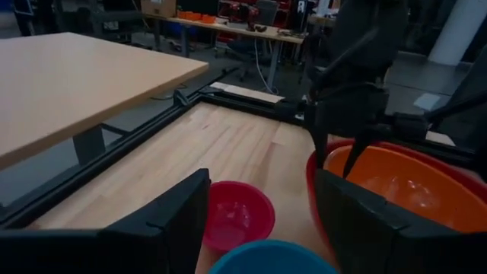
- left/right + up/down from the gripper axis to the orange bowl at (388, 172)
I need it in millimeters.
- Right 212 mm, down 123 mm
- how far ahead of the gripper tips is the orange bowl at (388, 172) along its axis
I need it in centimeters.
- 24.5 cm
